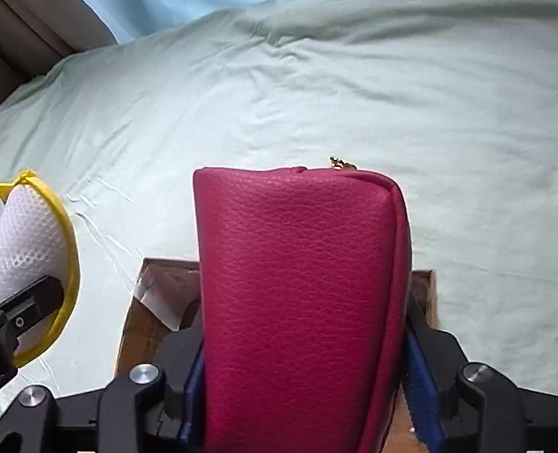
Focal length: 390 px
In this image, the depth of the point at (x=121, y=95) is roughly 32.0 inches.
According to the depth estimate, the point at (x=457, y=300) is 14.9 inches from the camera.
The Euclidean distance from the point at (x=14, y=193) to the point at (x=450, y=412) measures 9.5 inches.
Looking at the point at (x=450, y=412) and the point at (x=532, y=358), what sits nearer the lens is the point at (x=450, y=412).
